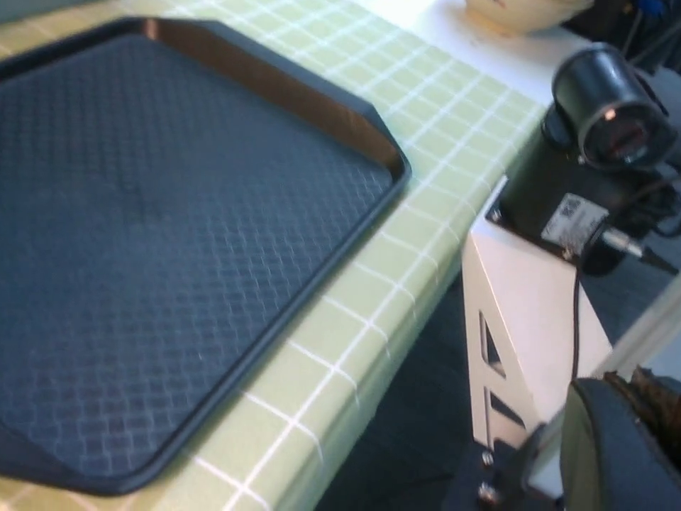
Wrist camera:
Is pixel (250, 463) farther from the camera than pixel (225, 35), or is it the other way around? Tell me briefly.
Pixel (225, 35) is further away.
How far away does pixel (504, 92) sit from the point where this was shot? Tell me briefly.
It's 71.9 cm away.
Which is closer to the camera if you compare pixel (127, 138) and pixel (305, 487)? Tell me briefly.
The closer one is pixel (305, 487).
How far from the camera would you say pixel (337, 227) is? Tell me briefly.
That's 48.1 cm.
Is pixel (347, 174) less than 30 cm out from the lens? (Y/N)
N.
